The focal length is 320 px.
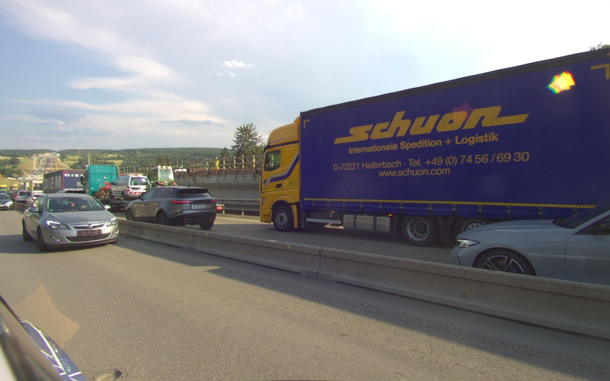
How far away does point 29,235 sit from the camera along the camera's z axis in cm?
900

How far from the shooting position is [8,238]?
1077cm

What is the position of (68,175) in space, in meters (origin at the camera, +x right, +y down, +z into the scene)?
(-26.13, -1.49, 35.78)

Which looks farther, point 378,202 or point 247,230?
point 247,230

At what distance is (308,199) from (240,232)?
2.98 m

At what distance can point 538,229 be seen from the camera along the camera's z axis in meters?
4.18

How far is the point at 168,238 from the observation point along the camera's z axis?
8.80m

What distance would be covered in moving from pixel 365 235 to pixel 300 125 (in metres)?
4.16

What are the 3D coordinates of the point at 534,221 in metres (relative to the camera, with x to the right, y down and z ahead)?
(3.76, 0.51, 5.09)

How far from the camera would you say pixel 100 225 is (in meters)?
9.35

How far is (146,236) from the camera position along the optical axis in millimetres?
9764

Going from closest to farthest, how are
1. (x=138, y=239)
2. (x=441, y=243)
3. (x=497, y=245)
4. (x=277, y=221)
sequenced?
1. (x=497, y=245)
2. (x=441, y=243)
3. (x=138, y=239)
4. (x=277, y=221)

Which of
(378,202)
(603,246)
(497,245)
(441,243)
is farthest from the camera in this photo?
(378,202)

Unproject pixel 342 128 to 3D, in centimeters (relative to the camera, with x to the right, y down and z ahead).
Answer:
(126, -179, 951)

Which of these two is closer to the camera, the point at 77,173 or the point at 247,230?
the point at 247,230

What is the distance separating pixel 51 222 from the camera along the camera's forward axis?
8620 millimetres

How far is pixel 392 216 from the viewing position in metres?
8.55

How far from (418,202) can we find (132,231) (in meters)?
8.92

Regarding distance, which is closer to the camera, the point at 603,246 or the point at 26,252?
the point at 603,246

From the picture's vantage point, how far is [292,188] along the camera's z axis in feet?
35.9

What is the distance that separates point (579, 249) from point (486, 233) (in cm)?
117

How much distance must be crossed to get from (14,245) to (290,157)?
28.1ft

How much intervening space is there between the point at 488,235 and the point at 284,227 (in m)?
7.38
